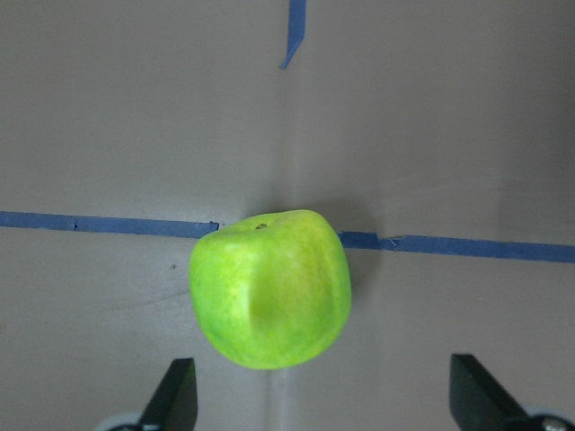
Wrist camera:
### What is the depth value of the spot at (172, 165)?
257 millimetres

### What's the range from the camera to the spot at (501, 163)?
234 millimetres

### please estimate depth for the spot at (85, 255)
268 millimetres

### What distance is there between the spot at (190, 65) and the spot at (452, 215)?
178 millimetres

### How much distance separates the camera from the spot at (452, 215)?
239 millimetres

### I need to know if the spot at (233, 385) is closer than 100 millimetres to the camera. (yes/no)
No

